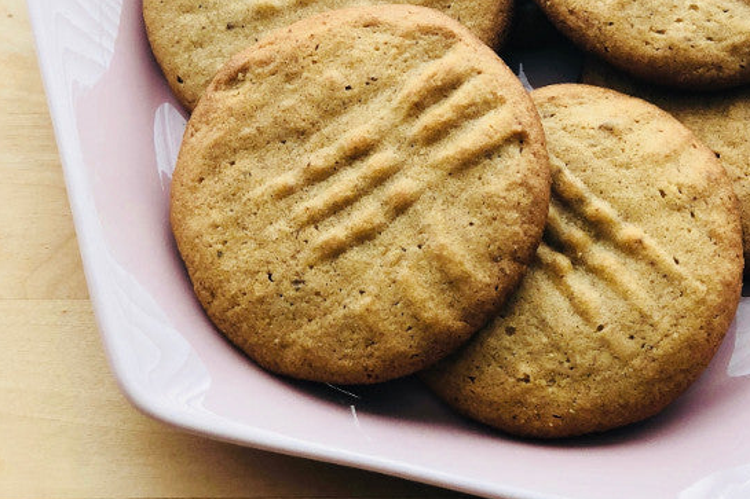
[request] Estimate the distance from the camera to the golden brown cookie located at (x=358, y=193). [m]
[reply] 0.381 meters
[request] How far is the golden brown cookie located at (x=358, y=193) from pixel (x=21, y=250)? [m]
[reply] 0.086 meters
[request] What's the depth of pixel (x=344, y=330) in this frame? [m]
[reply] 0.375 meters
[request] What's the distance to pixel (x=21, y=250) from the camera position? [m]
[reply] 0.422 meters
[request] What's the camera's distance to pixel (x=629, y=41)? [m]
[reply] 0.401 meters
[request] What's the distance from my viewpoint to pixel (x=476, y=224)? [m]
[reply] 0.375 meters
